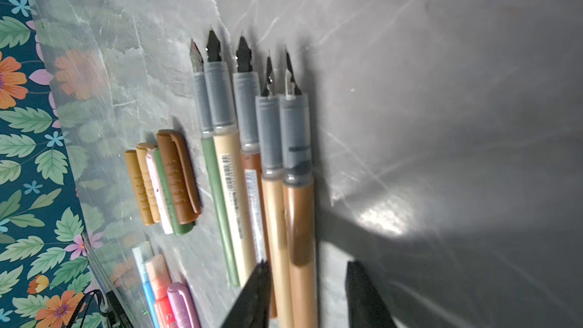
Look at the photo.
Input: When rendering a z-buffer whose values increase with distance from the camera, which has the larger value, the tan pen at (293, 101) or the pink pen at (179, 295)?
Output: the pink pen
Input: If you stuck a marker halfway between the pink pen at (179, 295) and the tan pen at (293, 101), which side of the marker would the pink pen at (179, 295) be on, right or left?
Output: left
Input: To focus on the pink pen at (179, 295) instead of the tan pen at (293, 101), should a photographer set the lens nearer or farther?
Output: farther
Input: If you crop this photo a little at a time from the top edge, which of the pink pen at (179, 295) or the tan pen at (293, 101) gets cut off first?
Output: the tan pen
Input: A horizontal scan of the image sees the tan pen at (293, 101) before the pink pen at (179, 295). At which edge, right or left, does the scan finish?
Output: left
